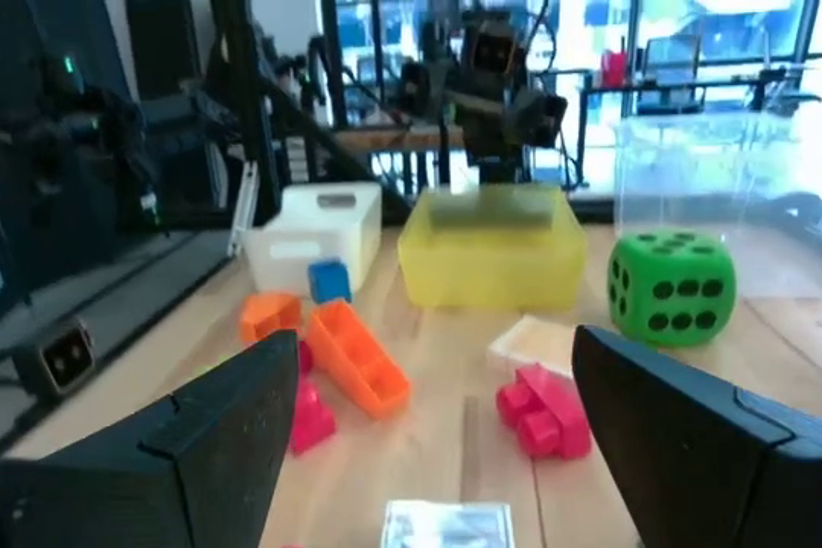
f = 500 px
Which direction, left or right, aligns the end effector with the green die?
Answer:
Easy: right.
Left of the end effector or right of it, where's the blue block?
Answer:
Left, that's it.
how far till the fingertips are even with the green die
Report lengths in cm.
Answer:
Still 27.3 centimetres.
